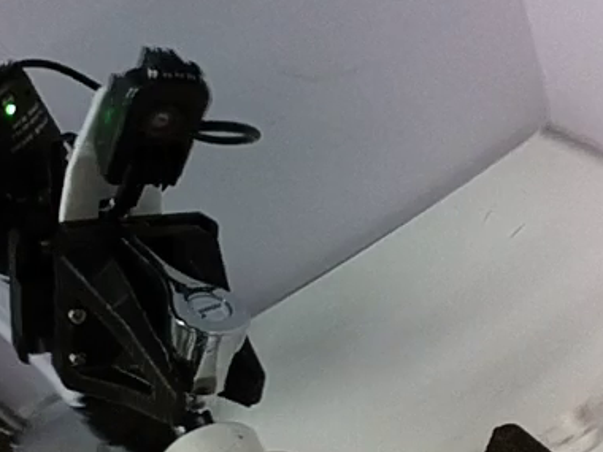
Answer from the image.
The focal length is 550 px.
Q: What is the distance between the camera and the spot at pixel [559, 425]? Answer in inches. Digits only.
A: 20
Q: Depth of the spot at pixel [583, 248] from the viewer? Answer in inches. Digits only.
A: 28
Q: I'd like to know which is nearer the camera: the spot at pixel [594, 116] or the spot at pixel [186, 300].
A: spot at pixel [186, 300]
Q: Give me the range from the camera to the spot at pixel [457, 72]. Answer in inches. Digits only.
A: 32
Q: How far away from the viewer does the spot at pixel [324, 84] sit? Answer in inches. Digits only.
A: 29
Q: Less than 10 inches from the camera: is that where the spot at pixel [516, 260] is?
A: no
